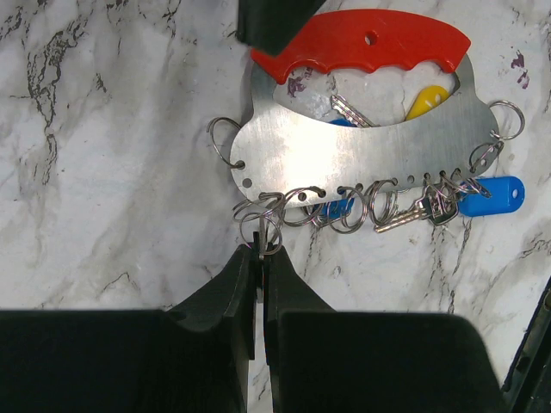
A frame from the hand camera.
I need the actual distance from pixel 40,175 to pixel 522,222, not the on-screen one. Measure in mm. -> 264
Is pixel 442,25 further away from the camera than pixel 107,142? Yes or no? -> yes
Pixel 40,175 is less than 300 millimeters from camera, true? Yes or no? -> yes
Estimate the true distance between pixel 442,25 and pixel 451,46. Measure in mm. -> 12
